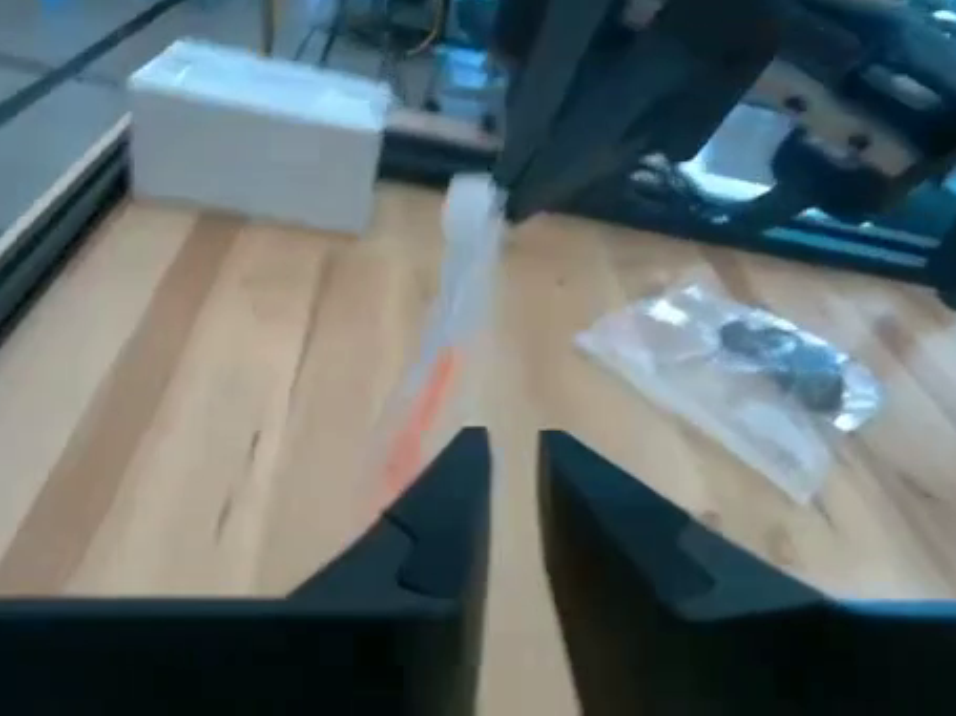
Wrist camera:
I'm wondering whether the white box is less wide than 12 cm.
no
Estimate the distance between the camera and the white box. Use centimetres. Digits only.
43
